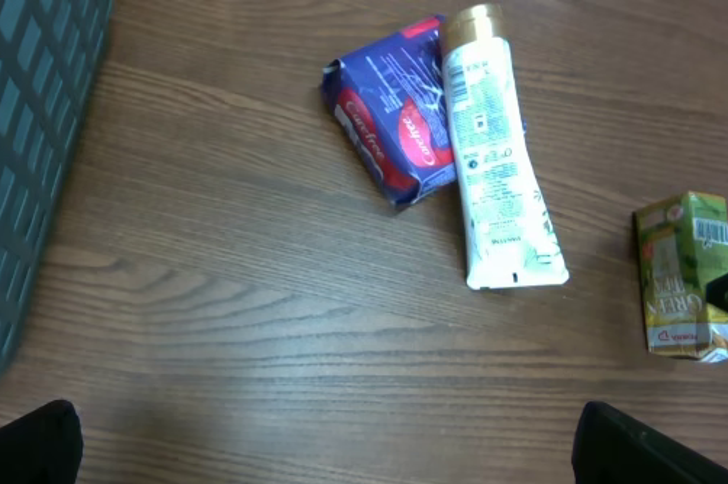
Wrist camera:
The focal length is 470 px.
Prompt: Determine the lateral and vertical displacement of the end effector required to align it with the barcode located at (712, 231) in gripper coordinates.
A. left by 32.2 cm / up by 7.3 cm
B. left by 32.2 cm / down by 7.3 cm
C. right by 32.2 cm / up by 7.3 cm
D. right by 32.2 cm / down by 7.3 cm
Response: D. right by 32.2 cm / down by 7.3 cm

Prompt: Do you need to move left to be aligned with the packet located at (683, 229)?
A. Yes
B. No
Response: B. No

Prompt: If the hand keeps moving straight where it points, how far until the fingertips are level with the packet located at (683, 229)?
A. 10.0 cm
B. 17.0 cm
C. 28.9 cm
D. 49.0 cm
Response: C. 28.9 cm

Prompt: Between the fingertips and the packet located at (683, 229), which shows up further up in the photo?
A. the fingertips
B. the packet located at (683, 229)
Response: B. the packet located at (683, 229)

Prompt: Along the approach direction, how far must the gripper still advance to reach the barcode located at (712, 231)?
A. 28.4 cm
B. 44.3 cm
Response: A. 28.4 cm

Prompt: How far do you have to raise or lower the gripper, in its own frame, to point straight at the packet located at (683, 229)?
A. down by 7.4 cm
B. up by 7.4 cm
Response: A. down by 7.4 cm

